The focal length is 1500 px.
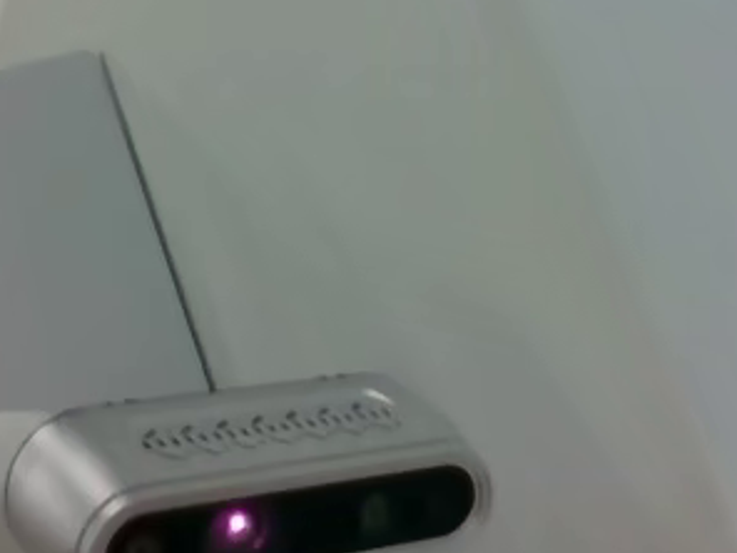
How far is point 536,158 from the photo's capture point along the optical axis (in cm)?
114.6

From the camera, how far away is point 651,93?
2.568 ft

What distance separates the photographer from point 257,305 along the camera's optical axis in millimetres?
1694

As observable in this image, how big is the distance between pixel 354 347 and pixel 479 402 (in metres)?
0.217

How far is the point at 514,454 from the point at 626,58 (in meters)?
0.578

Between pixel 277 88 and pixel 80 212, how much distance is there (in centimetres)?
45.9

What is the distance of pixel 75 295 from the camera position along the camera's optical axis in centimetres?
184.3

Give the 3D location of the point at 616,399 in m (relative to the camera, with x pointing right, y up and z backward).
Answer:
(0.187, -0.093, -1.145)

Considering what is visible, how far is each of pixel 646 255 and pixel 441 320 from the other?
520 mm

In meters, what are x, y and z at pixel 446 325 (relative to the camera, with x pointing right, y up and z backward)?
(0.070, -0.043, -1.340)

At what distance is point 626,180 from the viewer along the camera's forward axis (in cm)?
83.2

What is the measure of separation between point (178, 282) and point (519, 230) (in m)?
0.781

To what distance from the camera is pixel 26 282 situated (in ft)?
5.986

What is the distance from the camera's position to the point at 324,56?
4.587 ft

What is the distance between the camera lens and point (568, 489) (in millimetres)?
1241

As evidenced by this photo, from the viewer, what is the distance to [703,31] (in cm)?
72.6

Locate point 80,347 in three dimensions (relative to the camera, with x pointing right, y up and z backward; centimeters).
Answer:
(-34.7, -8.5, -183.6)
